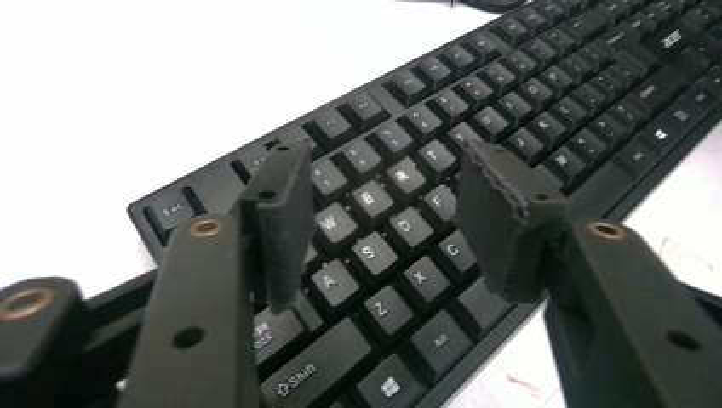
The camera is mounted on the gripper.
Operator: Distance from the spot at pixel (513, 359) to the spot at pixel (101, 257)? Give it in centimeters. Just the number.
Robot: 16.8
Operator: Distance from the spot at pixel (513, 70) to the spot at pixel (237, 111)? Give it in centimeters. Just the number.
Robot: 15.2
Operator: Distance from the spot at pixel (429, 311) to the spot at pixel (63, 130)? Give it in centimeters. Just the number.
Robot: 18.5
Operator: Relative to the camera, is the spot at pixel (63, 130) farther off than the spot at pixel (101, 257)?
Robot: Yes.
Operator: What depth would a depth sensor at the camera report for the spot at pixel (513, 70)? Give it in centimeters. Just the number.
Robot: 20.5
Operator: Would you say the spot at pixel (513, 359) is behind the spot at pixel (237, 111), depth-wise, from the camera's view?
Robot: No.
